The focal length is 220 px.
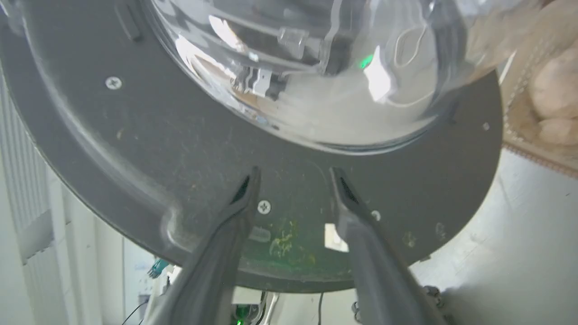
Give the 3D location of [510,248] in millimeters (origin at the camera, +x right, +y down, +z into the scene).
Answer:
(428, 171, 405)

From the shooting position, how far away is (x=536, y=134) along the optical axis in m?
0.326

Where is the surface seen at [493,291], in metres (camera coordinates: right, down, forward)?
(0.406, 0.262, 0.416)

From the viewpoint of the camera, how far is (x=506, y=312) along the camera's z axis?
38.6 centimetres

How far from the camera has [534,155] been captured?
32.7 centimetres

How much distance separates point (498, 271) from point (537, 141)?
26.7cm

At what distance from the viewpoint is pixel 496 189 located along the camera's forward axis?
44.4 centimetres

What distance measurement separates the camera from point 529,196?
15.38 inches

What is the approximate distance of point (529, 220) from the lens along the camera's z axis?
0.385 m

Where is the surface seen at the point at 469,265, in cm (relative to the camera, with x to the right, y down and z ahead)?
(39.5, 23.0, 46.6)

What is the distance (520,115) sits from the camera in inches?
13.61

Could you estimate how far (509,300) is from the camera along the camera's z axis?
38.8cm

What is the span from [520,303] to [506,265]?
6.7 centimetres

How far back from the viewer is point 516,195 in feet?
1.347
